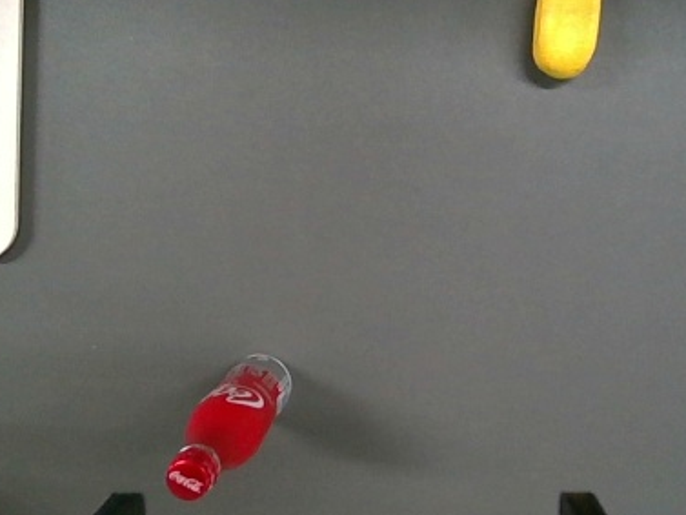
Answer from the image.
Q1. i need the depth for the surface at x=332, y=24
Use cm.
A1. 55.1 cm.

Q2. From the surface at x=344, y=450, how far is the surface at x=494, y=91, in cm?
A2. 32.3 cm.

Q3. Find the red bottle. Give the pixel, then the depth in cm.
A3. x=230, y=426, 44.9 cm

